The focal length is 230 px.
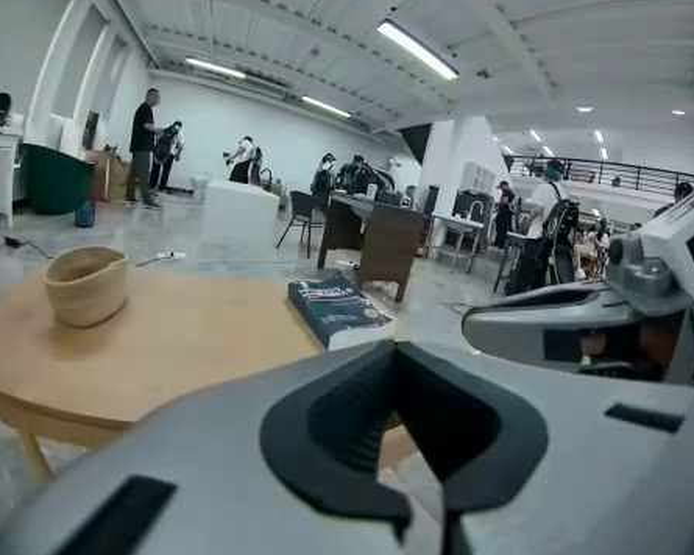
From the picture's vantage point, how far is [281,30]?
2.25 m

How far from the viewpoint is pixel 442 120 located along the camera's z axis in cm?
343.9

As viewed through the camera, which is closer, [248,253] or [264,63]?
[248,253]

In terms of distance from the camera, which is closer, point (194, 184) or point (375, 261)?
point (375, 261)

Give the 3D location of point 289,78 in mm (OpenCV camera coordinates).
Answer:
(-1286, -3675, 3516)

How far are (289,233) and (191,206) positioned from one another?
2.00 metres

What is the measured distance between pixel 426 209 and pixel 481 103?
2.17 metres

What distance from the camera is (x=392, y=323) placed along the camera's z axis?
0.57m

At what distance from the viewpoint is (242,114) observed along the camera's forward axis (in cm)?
409.0

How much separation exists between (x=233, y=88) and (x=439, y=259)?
5341 millimetres

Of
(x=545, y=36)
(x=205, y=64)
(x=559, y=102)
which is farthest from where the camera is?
(x=205, y=64)

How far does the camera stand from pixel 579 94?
1.42 m

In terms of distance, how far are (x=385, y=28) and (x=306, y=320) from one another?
2.81 m

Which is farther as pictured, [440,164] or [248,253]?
[440,164]

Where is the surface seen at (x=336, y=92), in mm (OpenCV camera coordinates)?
(-378, -3738, 3936)

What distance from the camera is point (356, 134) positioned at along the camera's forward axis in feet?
15.04

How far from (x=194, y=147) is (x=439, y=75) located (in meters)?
4.92

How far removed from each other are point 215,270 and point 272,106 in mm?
4262

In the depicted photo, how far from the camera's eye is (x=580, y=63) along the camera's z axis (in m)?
1.06

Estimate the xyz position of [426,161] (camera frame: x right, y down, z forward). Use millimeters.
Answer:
(1505, -2243, 3987)

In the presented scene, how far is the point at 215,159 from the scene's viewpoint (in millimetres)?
4409

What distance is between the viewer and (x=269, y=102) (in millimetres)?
4052

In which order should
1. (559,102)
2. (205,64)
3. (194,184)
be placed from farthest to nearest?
(194,184), (205,64), (559,102)
